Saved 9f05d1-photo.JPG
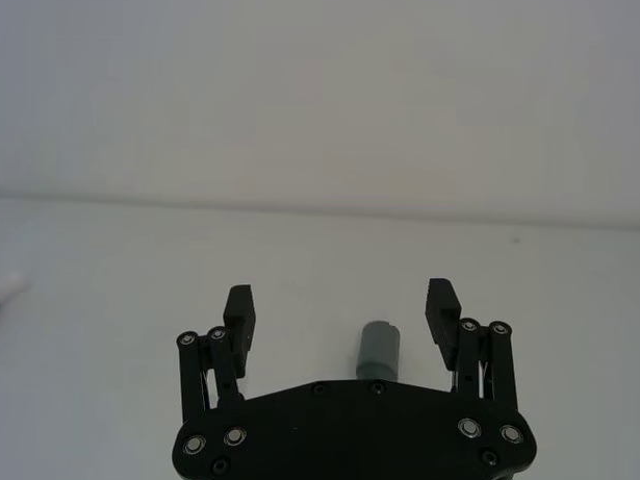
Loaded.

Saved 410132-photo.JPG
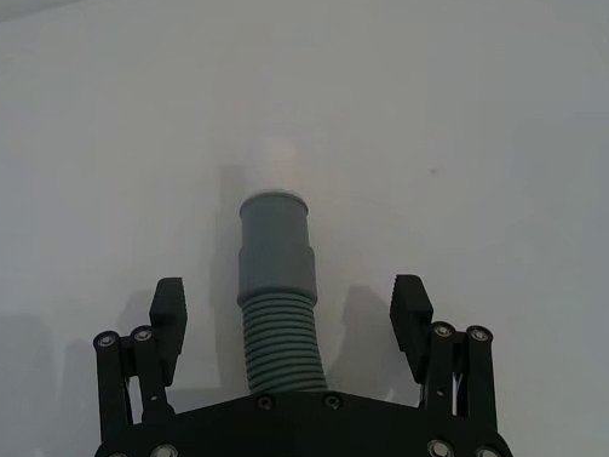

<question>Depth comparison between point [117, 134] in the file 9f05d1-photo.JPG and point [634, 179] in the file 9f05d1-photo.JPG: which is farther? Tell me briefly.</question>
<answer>Point [117, 134] in the file 9f05d1-photo.JPG is the farther one.</answer>
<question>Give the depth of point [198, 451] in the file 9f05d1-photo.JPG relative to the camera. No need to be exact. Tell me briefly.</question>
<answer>About 100 mm from the camera.</answer>
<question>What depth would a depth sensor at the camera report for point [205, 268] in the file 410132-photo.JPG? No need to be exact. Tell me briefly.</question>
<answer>Somewhere near 205 mm.</answer>
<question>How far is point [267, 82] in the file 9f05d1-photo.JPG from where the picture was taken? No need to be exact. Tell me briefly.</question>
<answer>391 mm from the camera.</answer>
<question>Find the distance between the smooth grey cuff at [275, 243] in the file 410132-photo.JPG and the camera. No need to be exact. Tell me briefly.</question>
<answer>166 mm, roughly.</answer>
